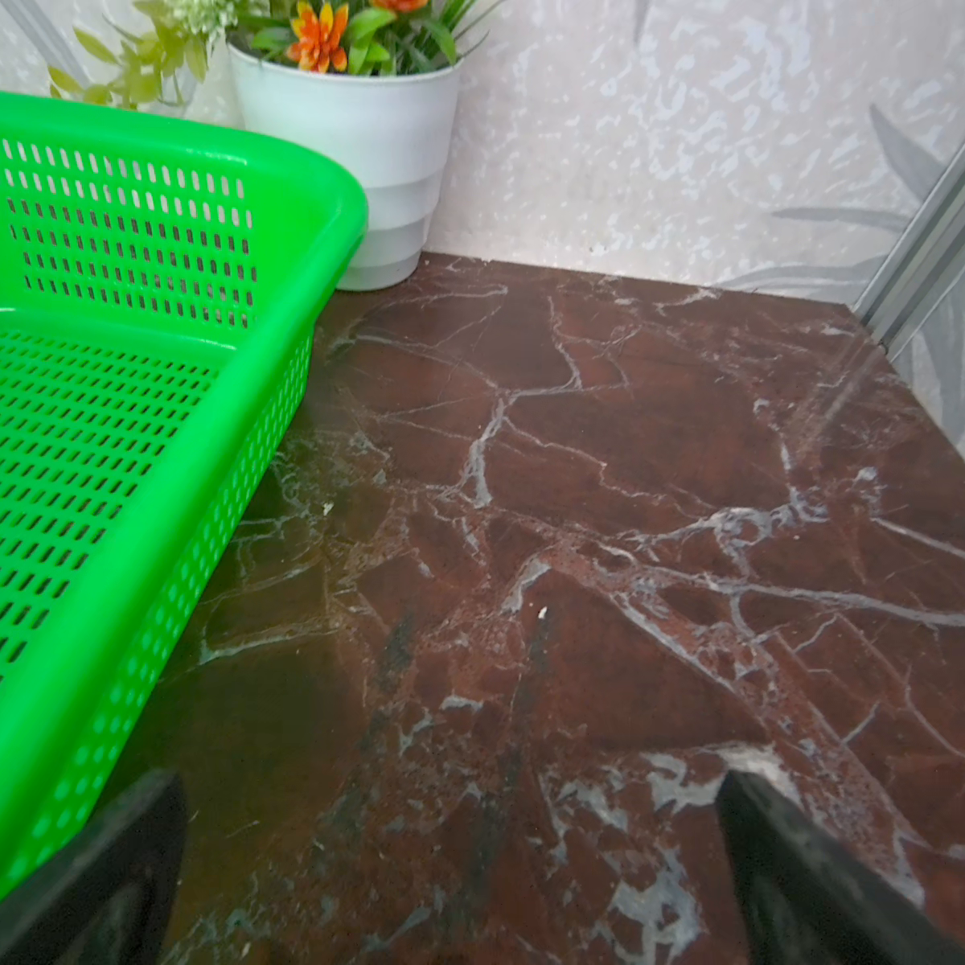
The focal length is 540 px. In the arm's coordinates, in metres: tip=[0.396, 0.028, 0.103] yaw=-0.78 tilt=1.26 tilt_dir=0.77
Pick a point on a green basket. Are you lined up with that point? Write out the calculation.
Green basket: at (10, 296)
Spot straight below the gripper: (422, 901)
Gap right in the picture ≈ -0.241 m
Gap up in the picture ≈ 0.246 m
Picture right, in the arm's axes = (cos(yaw), sin(yaw)) = (cos(-0.78), sin(-0.78)) = (0.711, -0.703)
Picture up, in the arm's axes = (-sin(yaw), cos(yaw)) = (0.703, 0.711)
Move = gap right · picture right + gap up · picture up = -0.241 · (0.711, -0.703) + 0.246 · (0.703, 0.711) = (0.002, 0.344) m
Target = tip + move = (0.396, 0.028) + (0.002, 0.344) = (0.398, 0.372) m
Distance to move = √(0.002² + 0.344²) = 0.344 m
Lined up (within 0.02 m)? 0.344 ≥ 0.02, so no
